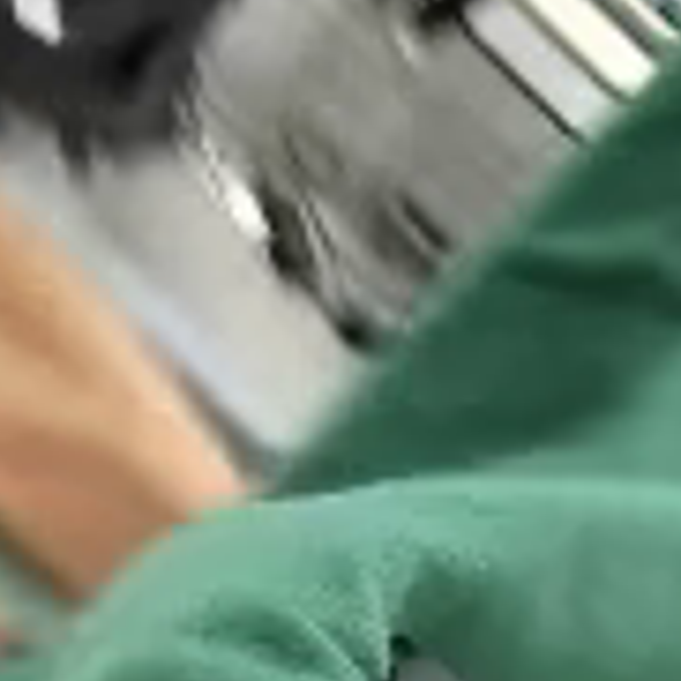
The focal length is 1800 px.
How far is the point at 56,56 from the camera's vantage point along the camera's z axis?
1897mm

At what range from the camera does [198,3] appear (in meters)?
1.976

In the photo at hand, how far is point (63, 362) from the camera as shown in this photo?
0.918 metres

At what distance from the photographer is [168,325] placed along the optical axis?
3.903ft

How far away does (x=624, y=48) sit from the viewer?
262.7cm

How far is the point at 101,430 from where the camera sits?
35.50 inches

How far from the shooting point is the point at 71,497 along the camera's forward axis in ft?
2.903

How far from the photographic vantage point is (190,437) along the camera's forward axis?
944mm
